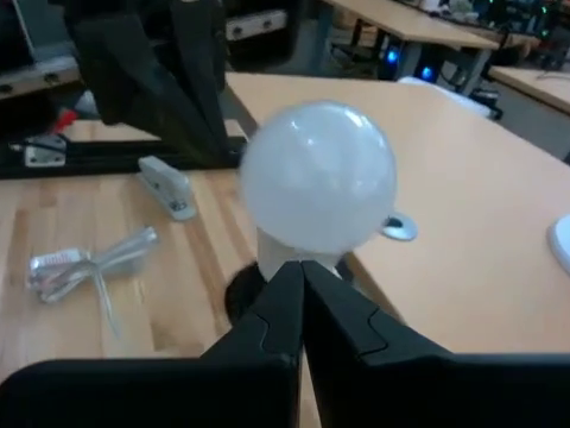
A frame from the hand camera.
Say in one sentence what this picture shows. A black gripper is close to a round white globe that looks like a light bulb, above a table in a workspace.
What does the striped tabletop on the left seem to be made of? Wood
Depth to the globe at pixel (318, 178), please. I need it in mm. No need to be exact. about 123 mm
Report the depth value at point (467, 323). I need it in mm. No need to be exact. about 466 mm
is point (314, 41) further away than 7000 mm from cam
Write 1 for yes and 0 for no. 0
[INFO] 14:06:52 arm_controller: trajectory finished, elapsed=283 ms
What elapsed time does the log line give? 283 ms
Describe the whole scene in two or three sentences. A black gripper reaches toward a smooth white globe near the edge of a striped wooden table. A small grey object and a clear item with a thin cord or strip lie to the left, with dark machinery behind them. Another light brown table is on the right, and more desks and blue lights are in the background.
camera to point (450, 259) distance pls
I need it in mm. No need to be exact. about 560 mm
